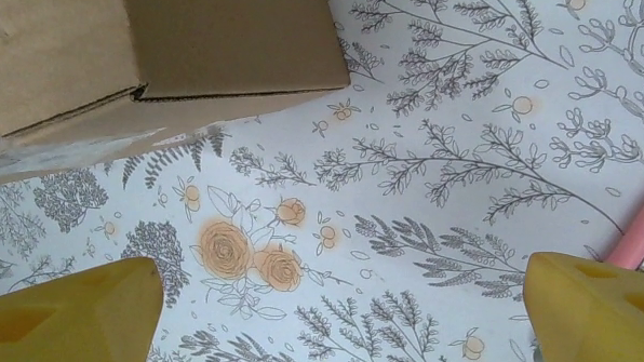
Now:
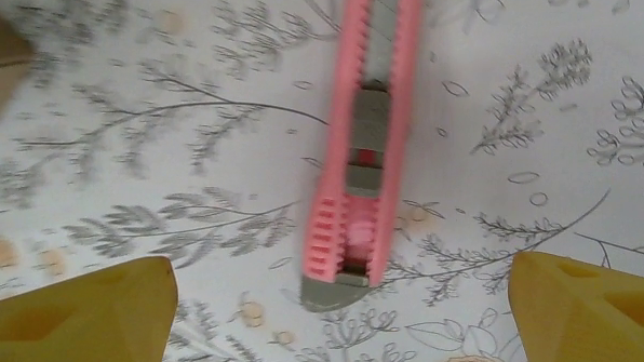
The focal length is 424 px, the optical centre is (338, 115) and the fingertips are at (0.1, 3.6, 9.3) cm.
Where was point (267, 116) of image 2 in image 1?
[570, 202]
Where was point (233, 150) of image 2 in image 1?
[528, 216]
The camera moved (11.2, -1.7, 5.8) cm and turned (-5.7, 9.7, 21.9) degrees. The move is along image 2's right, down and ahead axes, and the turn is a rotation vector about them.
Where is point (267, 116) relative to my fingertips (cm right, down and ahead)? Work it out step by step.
In image 1: (570, 202)
Lens distortion: small
Corrected for the turn = (570, 202) rotated by (5.7, -9.7, -21.9) degrees = (491, 83)
Shift in x = 491 - 267 = 224 px
Pixels from centre = 491 - 338 = 153 px
Depth = (focal length * move right - pixels from centre * move ahead) / shift = (424 * 11.2 - 153 * 5.8) / 224 = (4748.8 - 887.4) / 224 = 3861.4 / 224 = 17.2 cm
Right of the camera = (x - centre x) * depth / focal length = (267 - 338) * 17.2 / 424 = -2.9 cm
Down from the camera = (y - centre y) * depth / focal length = (116 - 115) * 17.2 / 424 = 0.0 cm
From the fingertips = (right, down, depth) - fingertips = (-2.9, 0.0, 17.2) - (0.1, 3.6, 9.3) = (-3.0, -3.6, 7.9) cm
If I closed now, would that point be between the fingertips? no
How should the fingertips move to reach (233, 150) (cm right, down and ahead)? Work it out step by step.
In image 1: (528, 216)
Lens distortion: small
Corrected for the turn = (528, 216) rotated by (5.7, -9.7, -21.9) degrees = (461, 109)
Shift in x = 461 - 233 = 228 px
Pixels from centre = 461 - 338 = 123 px
Depth = (focal length * move right - pixels from centre * move ahead) / shift = (424 * 11.2 - 123 * 5.8) / 228 = (4748.8 - 713.4) / 228 = 4035.4 / 228 = 17.7 cm
Right of the camera = (x - centre x) * depth / focal length = (233 - 338) * 17.7 / 424 = -4.4 cm
Down from the camera = (y - centre y) * depth / focal length = (150 - 115) * 17.7 / 424 = 1.5 cm
From the fingertips = (right, down, depth) - fingertips = (-4.4, 1.5, 17.7) - (0.1, 3.6, 9.3) = (-4.5, -2.1, 8.4) cm
If I closed now, would that point be between the fingertips? no
